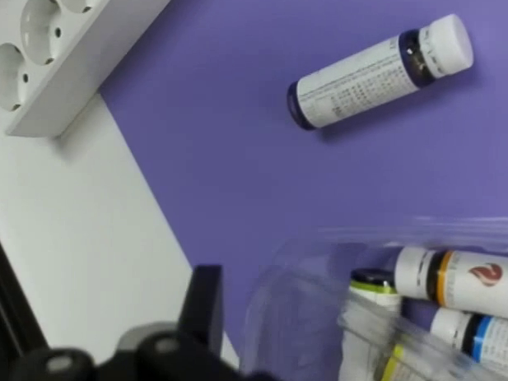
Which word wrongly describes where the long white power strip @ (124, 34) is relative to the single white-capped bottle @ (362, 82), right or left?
right

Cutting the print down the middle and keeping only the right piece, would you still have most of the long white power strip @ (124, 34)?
no

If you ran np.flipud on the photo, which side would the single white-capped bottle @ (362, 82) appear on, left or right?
right

